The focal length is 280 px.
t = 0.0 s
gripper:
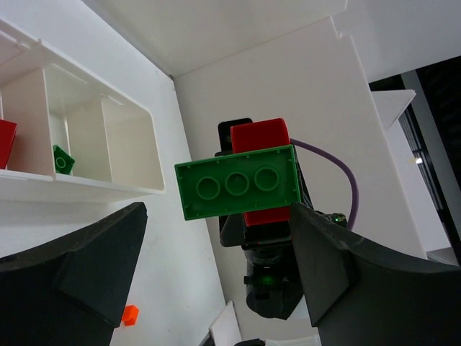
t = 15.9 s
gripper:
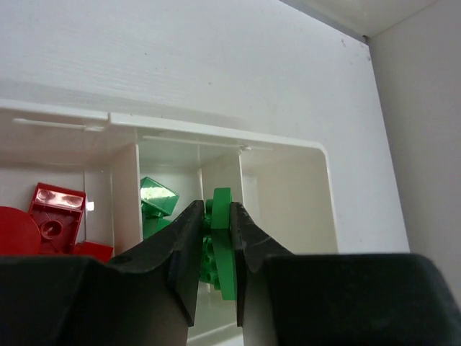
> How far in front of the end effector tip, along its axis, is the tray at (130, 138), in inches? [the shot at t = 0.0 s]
9.7 inches.
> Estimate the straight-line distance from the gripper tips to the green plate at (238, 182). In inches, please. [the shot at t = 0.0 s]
0.6 inches.
